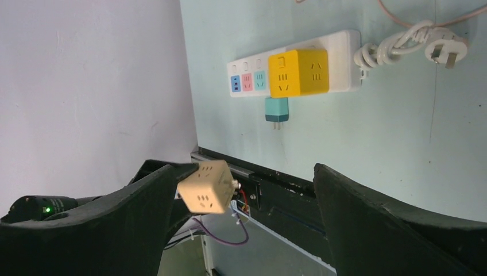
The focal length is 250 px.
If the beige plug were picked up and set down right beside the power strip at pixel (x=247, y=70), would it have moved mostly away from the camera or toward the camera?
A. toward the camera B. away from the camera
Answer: B. away from the camera
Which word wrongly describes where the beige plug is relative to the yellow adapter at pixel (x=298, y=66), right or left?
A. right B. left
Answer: A. right
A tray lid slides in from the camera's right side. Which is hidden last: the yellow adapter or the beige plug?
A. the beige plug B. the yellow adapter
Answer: A. the beige plug
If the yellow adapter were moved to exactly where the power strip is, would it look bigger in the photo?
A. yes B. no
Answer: B. no
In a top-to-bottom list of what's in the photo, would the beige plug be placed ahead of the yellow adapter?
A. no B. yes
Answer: A. no
